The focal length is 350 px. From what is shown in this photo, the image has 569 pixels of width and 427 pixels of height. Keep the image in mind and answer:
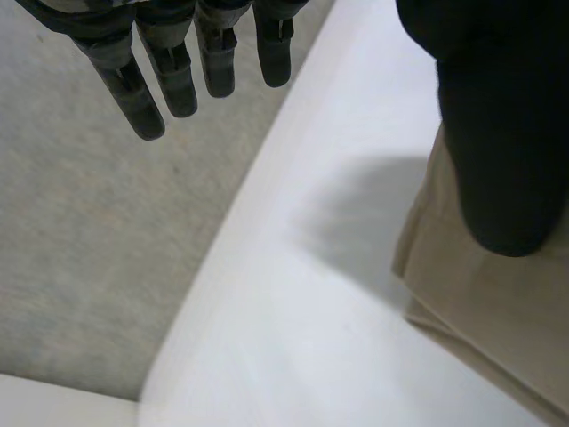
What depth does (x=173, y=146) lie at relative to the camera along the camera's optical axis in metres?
0.536

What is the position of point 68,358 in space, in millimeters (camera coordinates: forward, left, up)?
(534, 334, -220)

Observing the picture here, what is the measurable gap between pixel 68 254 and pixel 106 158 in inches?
5.96

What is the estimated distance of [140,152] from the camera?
1.703 ft

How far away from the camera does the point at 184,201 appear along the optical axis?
0.559 meters

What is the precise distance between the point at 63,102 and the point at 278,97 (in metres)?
0.316

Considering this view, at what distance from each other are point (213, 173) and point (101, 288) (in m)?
0.248

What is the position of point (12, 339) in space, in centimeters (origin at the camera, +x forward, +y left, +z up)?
(50.0, 39.4, -17.8)

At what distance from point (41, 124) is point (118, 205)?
0.472 ft

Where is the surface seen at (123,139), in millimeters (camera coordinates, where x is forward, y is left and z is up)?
(506, 236, 113)

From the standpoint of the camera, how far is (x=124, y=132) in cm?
50.5

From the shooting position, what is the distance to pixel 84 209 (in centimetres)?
50.3

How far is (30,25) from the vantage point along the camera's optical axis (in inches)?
17.20

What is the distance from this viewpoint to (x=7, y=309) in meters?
0.490

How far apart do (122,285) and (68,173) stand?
0.186 metres

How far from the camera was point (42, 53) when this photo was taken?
1.467ft

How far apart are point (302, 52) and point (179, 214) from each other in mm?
341

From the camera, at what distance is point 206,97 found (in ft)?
1.777
